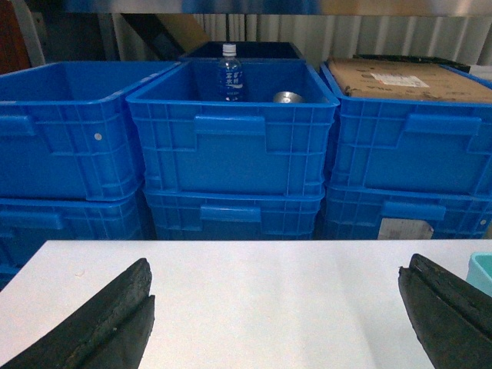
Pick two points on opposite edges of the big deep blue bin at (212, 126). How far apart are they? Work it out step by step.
True size ≈ 28.7 cm
Edges: (137, 125), (328, 129)
Apparent size = √((328 - 137)² + (129 - 125)²) = 191 px
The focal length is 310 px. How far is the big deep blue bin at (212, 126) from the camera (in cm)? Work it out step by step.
Depth = focal length · true size / apparent size = 310 · 28.7 / 191 = 46.6 cm
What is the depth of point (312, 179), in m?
0.508
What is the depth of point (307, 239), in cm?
57.1
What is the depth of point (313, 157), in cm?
48.7
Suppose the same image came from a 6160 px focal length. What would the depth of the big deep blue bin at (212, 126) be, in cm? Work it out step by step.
Depth = focal length · true size / apparent size = 6160 · 28.7 / 191 = 925.6 cm
